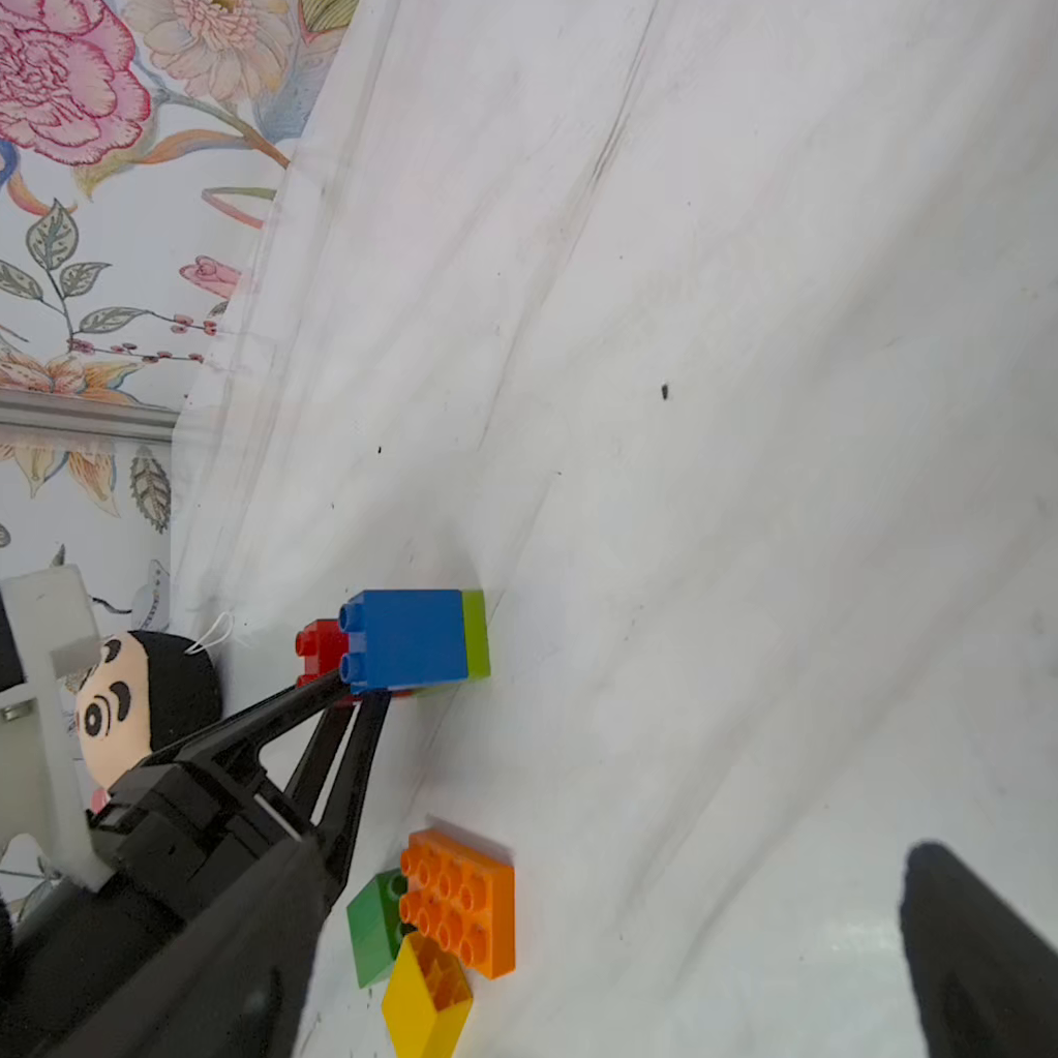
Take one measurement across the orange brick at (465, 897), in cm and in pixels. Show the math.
Actual size ≈ 3.9 cm
Edge pixels: (440, 946), (487, 854)
Size in pixels = √((487 - 440)² + (946 - 854)²) = 103 px
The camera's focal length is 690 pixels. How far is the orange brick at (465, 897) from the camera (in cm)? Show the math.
Distance = focal length · actual size / size in pixels = 690 · 3.9 / 103 = 26.1 cm
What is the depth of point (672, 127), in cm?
21.0
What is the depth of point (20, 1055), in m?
0.17
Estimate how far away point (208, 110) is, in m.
0.51
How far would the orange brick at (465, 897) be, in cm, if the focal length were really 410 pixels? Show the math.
Distance = focal length · actual size / size in pixels = 410 · 3.9 / 103 = 15.5 cm
